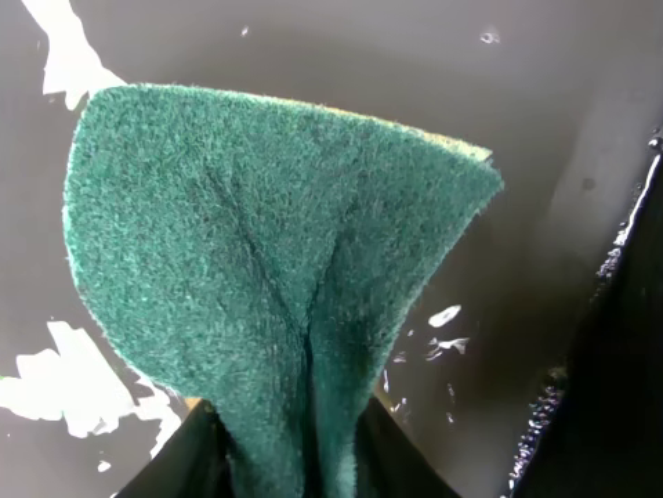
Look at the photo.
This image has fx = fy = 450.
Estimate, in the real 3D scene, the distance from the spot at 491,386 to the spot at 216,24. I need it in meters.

roughly 0.107 m

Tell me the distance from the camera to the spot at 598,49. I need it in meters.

Maybe 0.105 m.

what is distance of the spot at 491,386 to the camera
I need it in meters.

I'd say 0.117 m.

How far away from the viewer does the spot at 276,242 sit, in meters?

Approximately 0.081 m.

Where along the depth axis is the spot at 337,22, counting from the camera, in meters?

The camera is 0.095 m from the spot at 337,22.

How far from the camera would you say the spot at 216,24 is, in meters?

Depth: 0.091 m.

